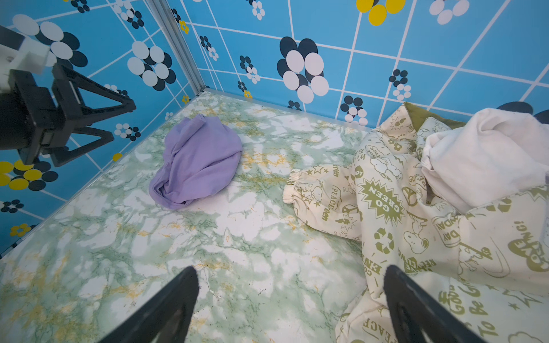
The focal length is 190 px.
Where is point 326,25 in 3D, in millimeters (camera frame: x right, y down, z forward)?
(87, -302, 436)

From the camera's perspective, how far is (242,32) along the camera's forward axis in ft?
1.80

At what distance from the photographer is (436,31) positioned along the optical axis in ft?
1.16

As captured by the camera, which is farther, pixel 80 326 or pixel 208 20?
pixel 208 20

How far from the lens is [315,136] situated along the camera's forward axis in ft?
1.72

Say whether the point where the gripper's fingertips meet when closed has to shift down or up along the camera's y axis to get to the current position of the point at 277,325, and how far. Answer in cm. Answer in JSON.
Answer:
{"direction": "down", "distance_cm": 17.8}

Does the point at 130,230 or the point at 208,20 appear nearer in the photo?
the point at 130,230

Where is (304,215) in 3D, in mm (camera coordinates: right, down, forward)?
(33, 89, 379)

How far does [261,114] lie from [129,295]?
50.4 cm

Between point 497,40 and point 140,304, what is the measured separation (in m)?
0.75

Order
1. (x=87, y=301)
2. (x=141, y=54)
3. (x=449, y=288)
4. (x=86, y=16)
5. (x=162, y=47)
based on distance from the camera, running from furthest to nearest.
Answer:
(x=162, y=47)
(x=141, y=54)
(x=86, y=16)
(x=87, y=301)
(x=449, y=288)

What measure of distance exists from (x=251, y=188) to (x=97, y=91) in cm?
29.5

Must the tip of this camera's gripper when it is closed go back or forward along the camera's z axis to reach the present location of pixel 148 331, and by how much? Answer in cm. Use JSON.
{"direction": "back", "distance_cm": 2.8}

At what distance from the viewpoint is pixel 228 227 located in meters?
0.40

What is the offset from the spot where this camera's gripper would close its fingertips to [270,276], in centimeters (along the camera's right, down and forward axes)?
(-2.9, 13.0, 24.0)

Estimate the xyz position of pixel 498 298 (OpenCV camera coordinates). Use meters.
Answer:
(0.206, 0.121, 0.187)

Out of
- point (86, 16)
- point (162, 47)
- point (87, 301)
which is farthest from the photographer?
point (162, 47)

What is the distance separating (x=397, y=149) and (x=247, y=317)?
1.345 feet

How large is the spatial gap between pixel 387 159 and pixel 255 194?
279 mm

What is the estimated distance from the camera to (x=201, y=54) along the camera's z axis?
685 mm

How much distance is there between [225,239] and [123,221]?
0.26 m

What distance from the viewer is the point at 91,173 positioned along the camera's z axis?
58.3 cm

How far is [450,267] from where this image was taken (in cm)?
24.4

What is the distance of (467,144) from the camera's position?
25.6cm

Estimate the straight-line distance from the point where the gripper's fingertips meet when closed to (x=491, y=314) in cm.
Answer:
22.3

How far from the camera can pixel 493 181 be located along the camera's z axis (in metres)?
0.24

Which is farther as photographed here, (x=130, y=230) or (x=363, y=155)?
(x=130, y=230)
